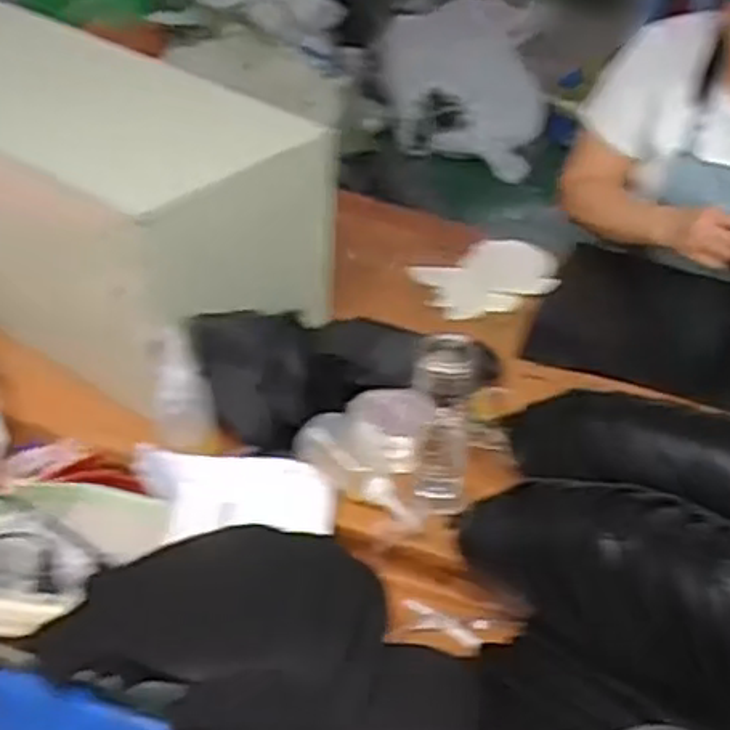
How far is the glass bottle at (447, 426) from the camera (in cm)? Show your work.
Edge pixels: (450, 334), (428, 515)
True size ≈ 19.0 cm
Size in the image = sqrt((450 - 428)^2 + (515 - 334)^2) = 182 px
Focal length ≈ 930 px
Depth = focal length * true size / size in the image = 930 * 19.0 / 182 = 97.1 cm
